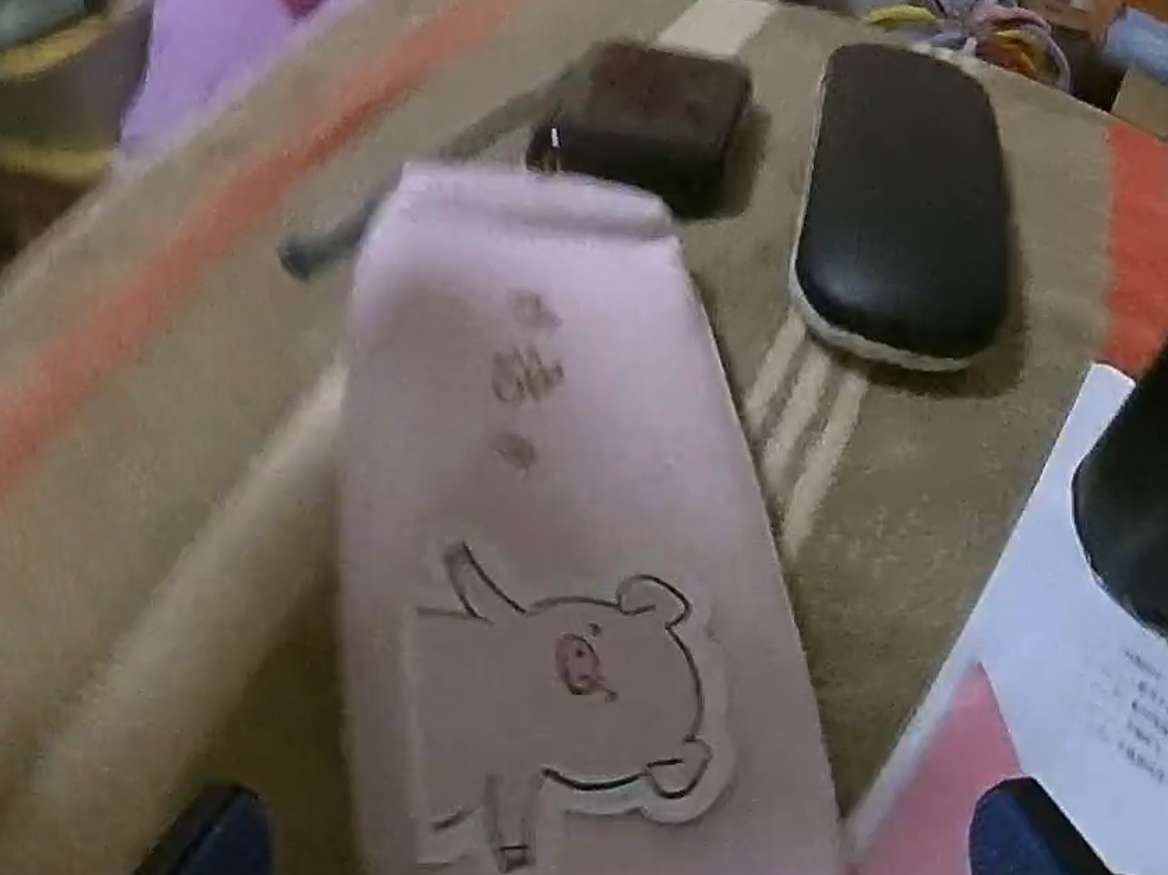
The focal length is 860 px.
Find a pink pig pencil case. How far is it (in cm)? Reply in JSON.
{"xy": [597, 831], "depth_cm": 13.2}
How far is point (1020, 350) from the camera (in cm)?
23.3
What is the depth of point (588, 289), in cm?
19.5
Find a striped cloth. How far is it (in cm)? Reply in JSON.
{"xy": [48, 603], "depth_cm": 18.0}
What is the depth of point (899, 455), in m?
0.211
